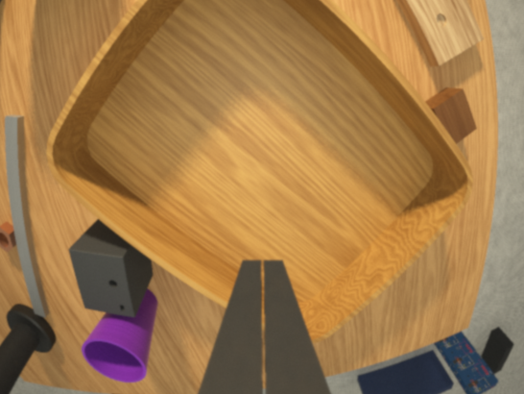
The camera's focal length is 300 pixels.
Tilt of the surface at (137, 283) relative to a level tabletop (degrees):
90
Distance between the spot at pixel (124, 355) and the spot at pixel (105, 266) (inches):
4.9
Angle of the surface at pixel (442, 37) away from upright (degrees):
90
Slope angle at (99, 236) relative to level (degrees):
90
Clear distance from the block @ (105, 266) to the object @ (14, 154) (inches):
4.2
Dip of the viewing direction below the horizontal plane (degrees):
69
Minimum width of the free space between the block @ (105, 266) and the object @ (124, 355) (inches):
0.4
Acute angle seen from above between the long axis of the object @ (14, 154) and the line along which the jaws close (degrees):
79
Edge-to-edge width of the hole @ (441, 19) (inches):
0.5
